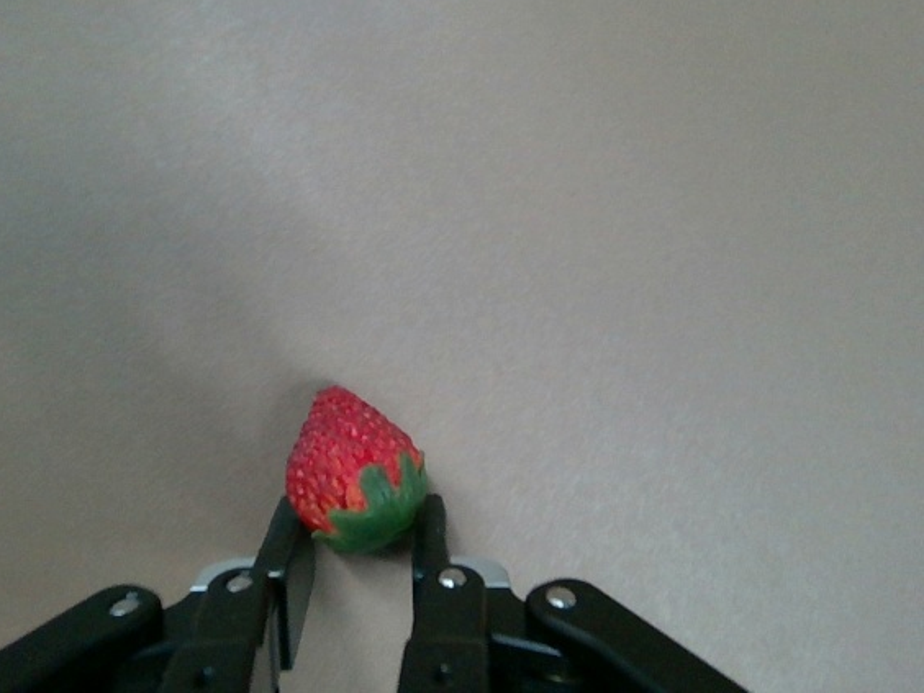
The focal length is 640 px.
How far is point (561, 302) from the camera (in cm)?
17.1
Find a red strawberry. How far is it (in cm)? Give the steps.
Position in the image: (357, 487)
Endpoints: (295, 446), (416, 507)
Size in pixels = √((416 - 295)² + (507 - 446)²) = 136 px
True size ≈ 3.0 cm
Depth = focal length × true size / size in pixels = 640 × 3.0 / 136 = 14.1 cm
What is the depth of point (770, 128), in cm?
18.2
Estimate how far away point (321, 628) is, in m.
0.16
